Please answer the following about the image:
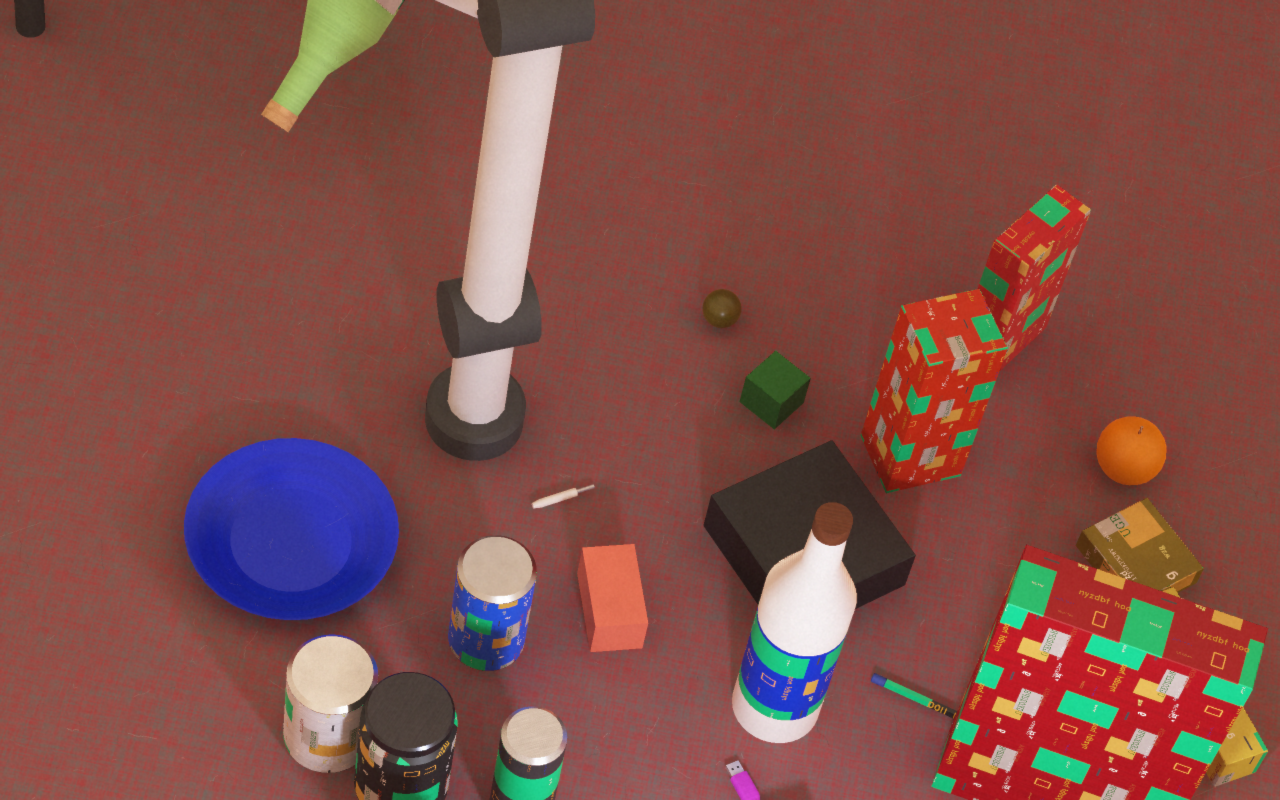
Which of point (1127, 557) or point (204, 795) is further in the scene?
point (1127, 557)

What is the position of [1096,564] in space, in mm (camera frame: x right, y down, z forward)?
(408, 147, 2876)

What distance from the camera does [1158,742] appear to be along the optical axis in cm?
257.2

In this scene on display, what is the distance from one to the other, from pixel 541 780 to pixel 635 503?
1.182 feet

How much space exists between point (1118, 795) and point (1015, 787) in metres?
0.09

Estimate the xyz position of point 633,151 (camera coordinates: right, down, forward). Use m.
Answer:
(-0.006, -0.238, 3.091)

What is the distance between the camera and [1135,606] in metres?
2.50

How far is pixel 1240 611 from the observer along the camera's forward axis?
2.88m

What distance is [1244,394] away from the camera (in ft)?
9.89

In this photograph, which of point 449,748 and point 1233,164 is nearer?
point 449,748

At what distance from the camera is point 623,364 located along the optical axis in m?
2.95

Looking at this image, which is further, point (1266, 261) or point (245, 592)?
point (1266, 261)

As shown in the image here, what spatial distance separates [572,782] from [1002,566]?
17.77 inches

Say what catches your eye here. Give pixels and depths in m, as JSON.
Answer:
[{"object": "box", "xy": [1097, 690], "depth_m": 2.542}, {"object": "block", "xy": [774, 389], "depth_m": 2.902}]

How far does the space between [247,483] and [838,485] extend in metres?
0.52

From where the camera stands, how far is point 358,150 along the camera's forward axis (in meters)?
3.05

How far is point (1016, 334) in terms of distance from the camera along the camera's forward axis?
9.697ft

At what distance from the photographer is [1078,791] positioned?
2.67 m
